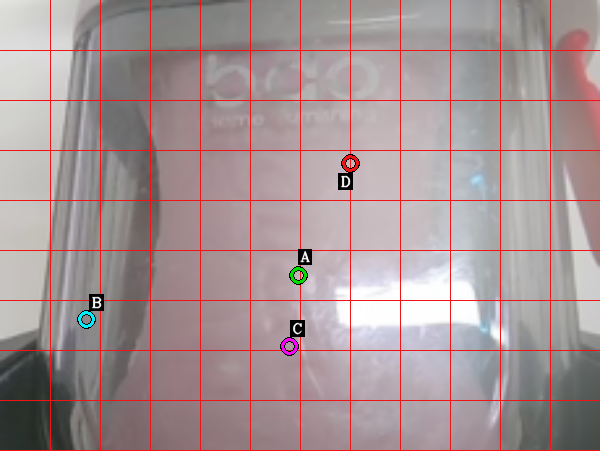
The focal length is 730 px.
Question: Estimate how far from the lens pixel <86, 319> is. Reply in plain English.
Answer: The distance between the lens and pixel <86, 319> is 86 mm.

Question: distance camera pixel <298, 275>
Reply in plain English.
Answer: In camera coordinates, pixel <298, 275> has a depth of 84 mm.

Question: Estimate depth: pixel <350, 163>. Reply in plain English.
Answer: In this image, the depth of pixel <350, 163> is roughly 89 mm.

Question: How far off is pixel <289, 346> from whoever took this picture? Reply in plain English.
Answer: Pixel <289, 346> has a depth from the camera of 81 mm.

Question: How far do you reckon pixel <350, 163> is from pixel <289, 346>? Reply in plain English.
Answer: Straight-line distance, pixel <350, 163> to pixel <289, 346>: 23 mm.

